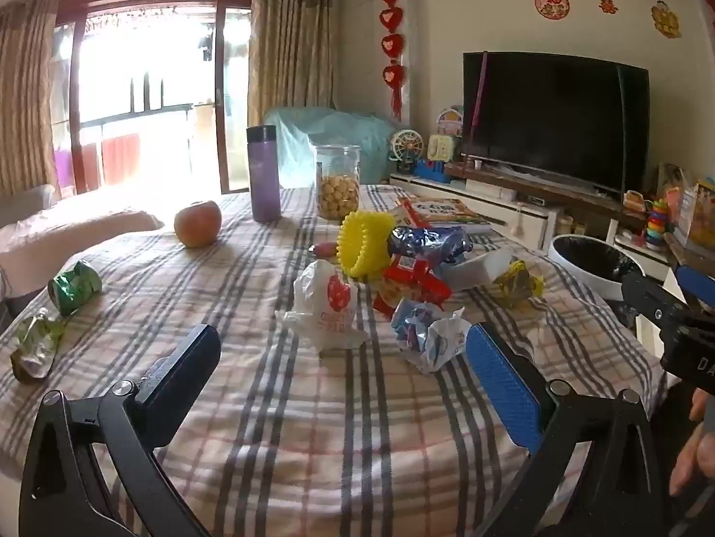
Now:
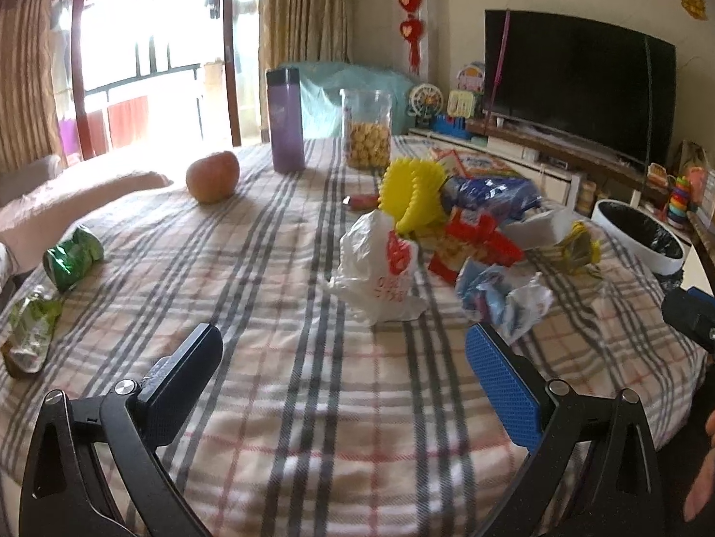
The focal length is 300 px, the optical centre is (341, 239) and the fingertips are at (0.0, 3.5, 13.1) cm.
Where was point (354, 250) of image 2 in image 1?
[303, 291]
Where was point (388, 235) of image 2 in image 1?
[329, 279]
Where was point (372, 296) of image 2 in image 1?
[316, 328]
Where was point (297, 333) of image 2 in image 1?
[259, 356]
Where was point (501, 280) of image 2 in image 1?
[430, 315]
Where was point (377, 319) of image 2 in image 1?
[323, 347]
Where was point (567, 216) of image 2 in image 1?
[503, 256]
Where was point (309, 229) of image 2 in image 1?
[276, 273]
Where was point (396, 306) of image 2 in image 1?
[339, 336]
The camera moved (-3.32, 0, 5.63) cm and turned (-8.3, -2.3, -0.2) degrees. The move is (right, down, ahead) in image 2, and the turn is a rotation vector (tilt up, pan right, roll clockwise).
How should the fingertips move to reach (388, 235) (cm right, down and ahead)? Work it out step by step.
Same point in image 1: (329, 279)
Lens distortion: small
Without the rotation = (329, 279) rotated by (8.3, 2.3, 0.2) degrees = (341, 235)
Parallax in x = 341 - 388 = -47 px
Pixels from centre = 341 - 341 = 0 px
Depth = (focal length · move right - pixels from centre · move ahead) / parallax = (300 · (-3.32) - 0 · 5.63) / (-47) = (-996 - 0) / (-47) = -996 / (-47) = 21.2 cm
Right of the camera = (x - centre x) · depth / focal length = (388 - 341) · 21.2 / 300 = 3.3 cm
Down from the camera = (y - centre y) · depth / focal length = (235 - 239) · 21.2 / 300 = -0.3 cm
Offset = (right, down, depth) - fingertips = (3.3, -0.3, 21.2) - (0.0, 3.5, 13.1) = (3.3, -3.8, 8.1) cm
Between the fingers? no
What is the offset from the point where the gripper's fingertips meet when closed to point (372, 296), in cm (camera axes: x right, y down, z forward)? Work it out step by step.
Same point in image 1: (316, 328)
Lens distortion: small
Without the rotation = (316, 328) rotated by (8.3, 2.3, 0.2) degrees = (328, 282)
Parallax in x = 328 - 372 = -44 px
Pixels from centre = 328 - 341 = -13 px
Depth = (focal length · move right - pixels from centre · move ahead) / parallax = (300 · (-3.32) - (-13) · 5.63) / (-44) = (-996 - (-73.19)) / (-44) = -922.81 / (-44) = 21.0 cm
Right of the camera = (x - centre x) · depth / focal length = (372 - 341) · 21.0 / 300 = 2.2 cm
Down from the camera = (y - centre y) · depth / focal length = (296 - 239) · 21.0 / 300 = 4.0 cm
Offset = (right, down, depth) - fingertips = (2.2, 4.0, 21.0) - (0.0, 3.5, 13.1) = (2.2, 0.5, 7.9) cm
Between the fingers? no
